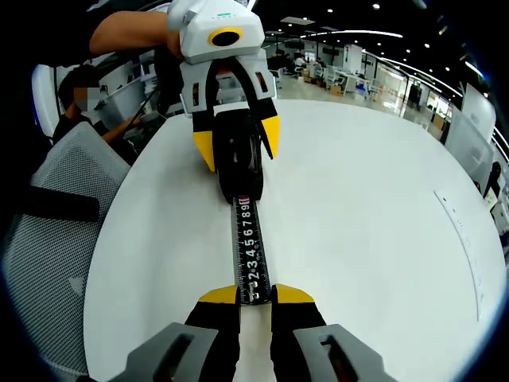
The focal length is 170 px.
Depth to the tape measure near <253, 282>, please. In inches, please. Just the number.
4.6
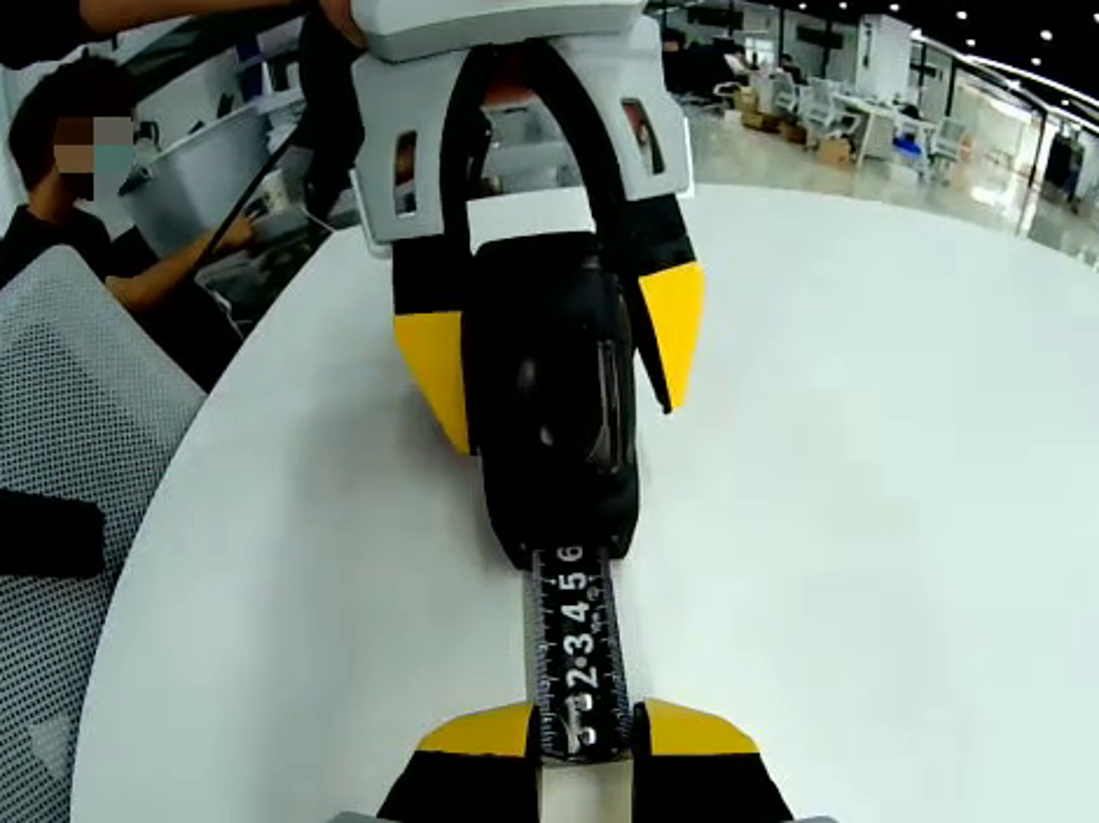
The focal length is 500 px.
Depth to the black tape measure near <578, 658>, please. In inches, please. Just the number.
4.8
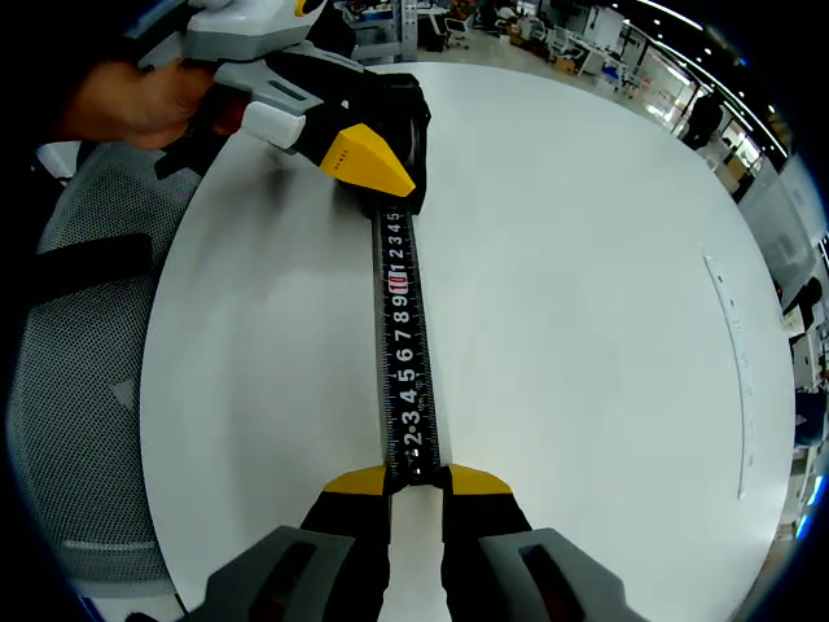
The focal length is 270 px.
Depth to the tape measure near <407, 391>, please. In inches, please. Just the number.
4.6
